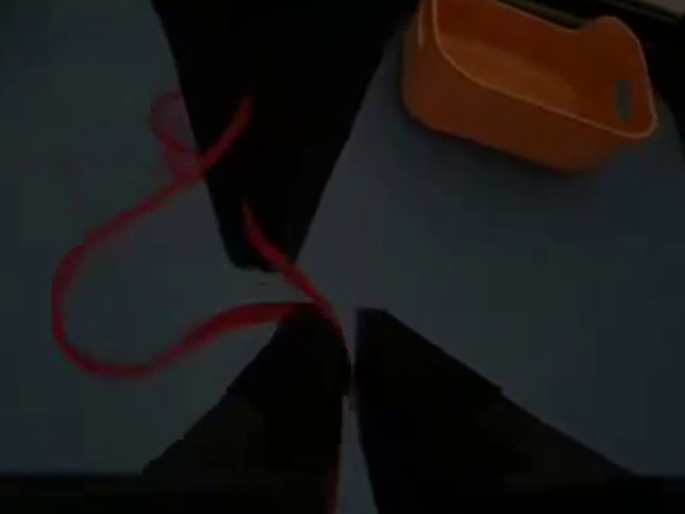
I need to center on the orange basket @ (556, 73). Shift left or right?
right
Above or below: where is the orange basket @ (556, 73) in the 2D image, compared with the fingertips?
above
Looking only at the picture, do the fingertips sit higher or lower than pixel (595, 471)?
higher
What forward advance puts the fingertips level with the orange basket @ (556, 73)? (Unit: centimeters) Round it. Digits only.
38
